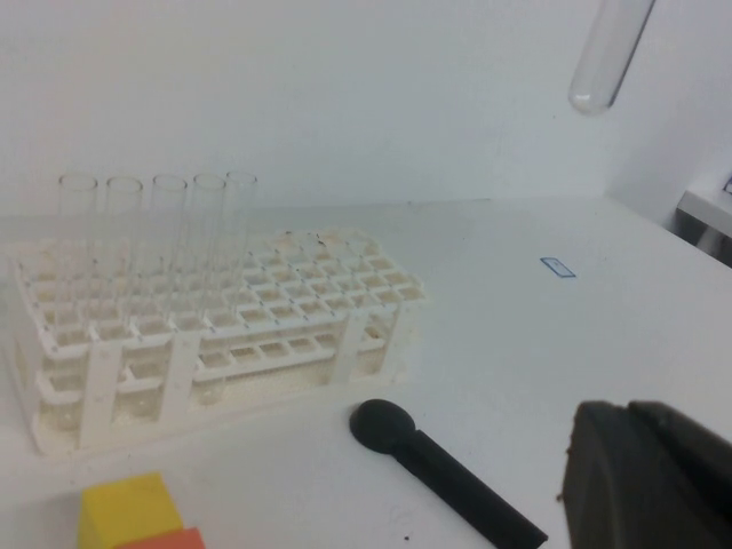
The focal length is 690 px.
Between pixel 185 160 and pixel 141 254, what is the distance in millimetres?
277

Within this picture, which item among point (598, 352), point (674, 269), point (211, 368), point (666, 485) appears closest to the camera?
point (666, 485)

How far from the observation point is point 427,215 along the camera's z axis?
2.687ft

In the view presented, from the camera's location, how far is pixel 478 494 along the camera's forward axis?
41.9 cm

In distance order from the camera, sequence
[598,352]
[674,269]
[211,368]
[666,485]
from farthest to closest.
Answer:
1. [674,269]
2. [598,352]
3. [211,368]
4. [666,485]

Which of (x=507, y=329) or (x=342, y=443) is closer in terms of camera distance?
(x=342, y=443)

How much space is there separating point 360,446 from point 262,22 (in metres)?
0.396

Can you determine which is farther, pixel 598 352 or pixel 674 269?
pixel 674 269

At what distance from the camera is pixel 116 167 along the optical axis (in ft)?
2.102

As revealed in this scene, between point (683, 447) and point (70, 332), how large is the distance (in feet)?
1.151

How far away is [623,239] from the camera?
886 millimetres

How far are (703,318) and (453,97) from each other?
0.353 metres

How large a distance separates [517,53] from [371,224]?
0.251 m

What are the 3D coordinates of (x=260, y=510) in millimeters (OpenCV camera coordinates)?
(-62, 131, 398)

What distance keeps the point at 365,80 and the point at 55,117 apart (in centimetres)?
29.2

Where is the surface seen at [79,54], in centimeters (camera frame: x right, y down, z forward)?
(-23.7, -18.6, 57.6)

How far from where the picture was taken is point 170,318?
41.9 centimetres

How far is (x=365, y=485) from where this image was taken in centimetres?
42.5

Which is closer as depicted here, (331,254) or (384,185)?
(331,254)

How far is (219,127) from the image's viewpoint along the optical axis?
0.665m

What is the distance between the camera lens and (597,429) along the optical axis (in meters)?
0.102

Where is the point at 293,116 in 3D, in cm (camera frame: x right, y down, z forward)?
(-7.5, -16.4, 69.4)

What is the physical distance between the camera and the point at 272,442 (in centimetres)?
45.1
